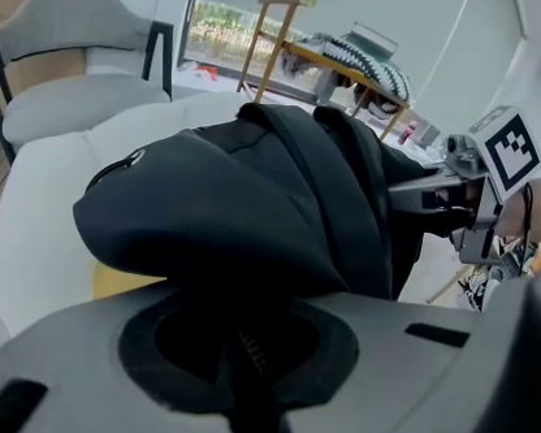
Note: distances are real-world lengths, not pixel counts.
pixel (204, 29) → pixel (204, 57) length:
0.15m
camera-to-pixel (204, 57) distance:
0.78m
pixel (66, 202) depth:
0.27m
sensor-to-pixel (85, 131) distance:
0.26m
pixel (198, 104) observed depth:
0.42m
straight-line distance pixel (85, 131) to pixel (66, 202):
0.16m
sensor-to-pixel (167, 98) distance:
0.43m
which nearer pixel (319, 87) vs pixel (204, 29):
Pixel (204, 29)
